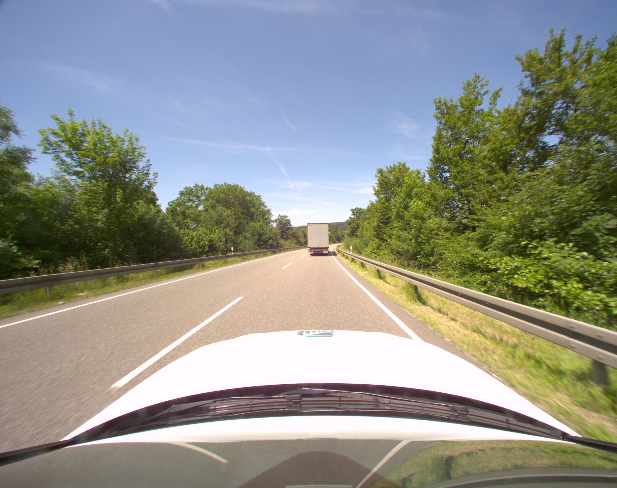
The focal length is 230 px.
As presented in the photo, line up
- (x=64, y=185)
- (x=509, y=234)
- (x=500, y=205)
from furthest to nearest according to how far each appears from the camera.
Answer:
(x=64, y=185) > (x=500, y=205) > (x=509, y=234)

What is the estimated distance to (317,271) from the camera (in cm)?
1301

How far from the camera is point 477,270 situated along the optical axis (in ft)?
23.8

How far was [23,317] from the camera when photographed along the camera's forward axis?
494 centimetres

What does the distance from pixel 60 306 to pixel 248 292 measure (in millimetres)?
4540

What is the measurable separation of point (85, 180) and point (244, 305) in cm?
1311

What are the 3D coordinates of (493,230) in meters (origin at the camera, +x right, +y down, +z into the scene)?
(5.54, -0.36, 7.07)

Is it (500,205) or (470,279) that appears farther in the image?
(470,279)

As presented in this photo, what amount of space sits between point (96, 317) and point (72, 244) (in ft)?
28.9

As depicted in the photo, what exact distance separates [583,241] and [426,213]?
24.5 ft

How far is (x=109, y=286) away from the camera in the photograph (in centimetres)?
956

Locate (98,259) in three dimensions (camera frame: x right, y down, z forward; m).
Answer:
(-11.25, 0.87, 12.13)

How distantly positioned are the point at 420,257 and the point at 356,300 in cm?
784

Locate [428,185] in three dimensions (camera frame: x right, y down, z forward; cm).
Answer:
(735, -354, 1467)

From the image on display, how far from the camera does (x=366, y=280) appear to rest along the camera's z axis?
9.44m

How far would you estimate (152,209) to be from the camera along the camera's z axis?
625 inches

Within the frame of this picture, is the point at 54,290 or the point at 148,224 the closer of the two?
the point at 54,290

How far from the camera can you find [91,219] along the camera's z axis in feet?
35.6

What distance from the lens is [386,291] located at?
704 cm

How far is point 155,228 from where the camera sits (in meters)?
14.7

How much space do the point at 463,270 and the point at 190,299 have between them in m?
9.07

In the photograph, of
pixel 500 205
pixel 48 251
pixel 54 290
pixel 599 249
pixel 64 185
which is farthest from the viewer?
pixel 64 185

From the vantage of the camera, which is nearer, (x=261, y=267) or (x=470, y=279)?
(x=470, y=279)
